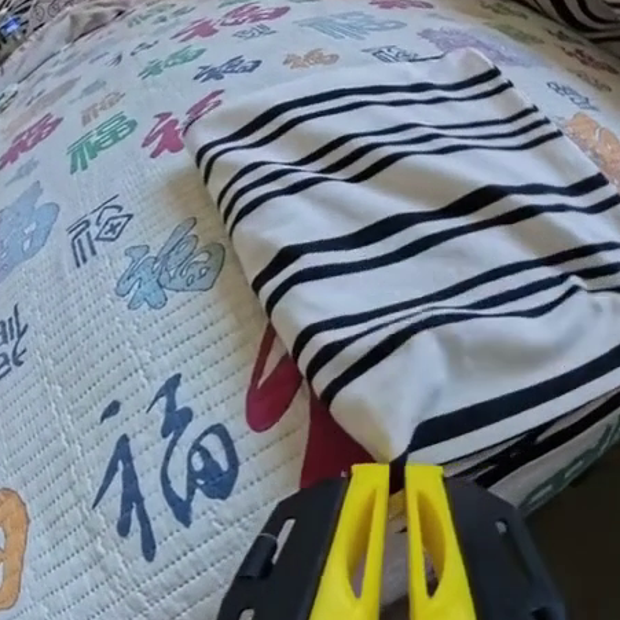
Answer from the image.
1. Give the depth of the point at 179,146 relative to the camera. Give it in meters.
0.457 m
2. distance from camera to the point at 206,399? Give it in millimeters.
276 mm
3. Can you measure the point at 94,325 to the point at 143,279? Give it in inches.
2.3 in
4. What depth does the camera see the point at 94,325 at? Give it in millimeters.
333 mm
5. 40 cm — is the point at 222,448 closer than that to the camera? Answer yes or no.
yes
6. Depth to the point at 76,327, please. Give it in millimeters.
337 mm
